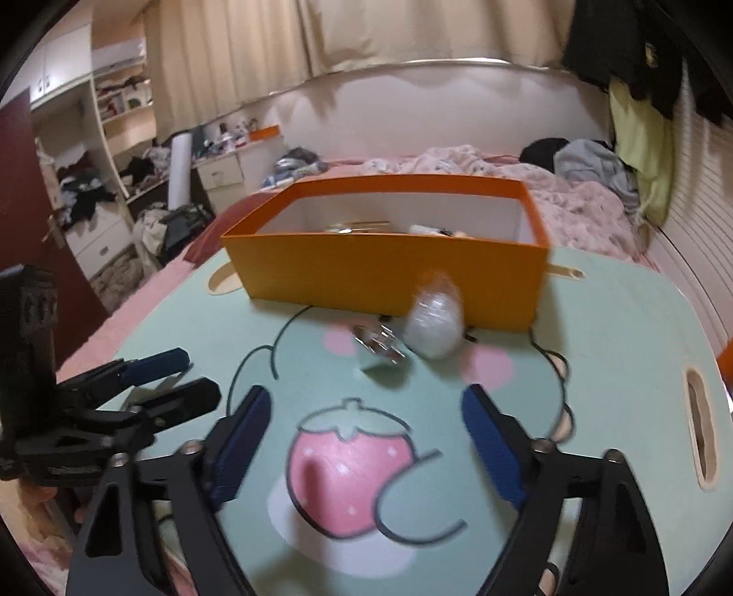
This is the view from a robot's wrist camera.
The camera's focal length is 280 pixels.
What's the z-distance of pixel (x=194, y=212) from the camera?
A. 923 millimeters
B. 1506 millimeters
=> B
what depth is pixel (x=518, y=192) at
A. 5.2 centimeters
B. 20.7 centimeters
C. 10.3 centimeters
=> B
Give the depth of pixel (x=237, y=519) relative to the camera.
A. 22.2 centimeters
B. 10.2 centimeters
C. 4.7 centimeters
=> B
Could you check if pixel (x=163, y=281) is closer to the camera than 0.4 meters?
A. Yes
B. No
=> B
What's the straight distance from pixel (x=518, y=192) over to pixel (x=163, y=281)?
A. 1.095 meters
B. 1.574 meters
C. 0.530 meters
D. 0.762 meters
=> A
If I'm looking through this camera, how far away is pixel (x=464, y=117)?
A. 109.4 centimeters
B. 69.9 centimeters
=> A
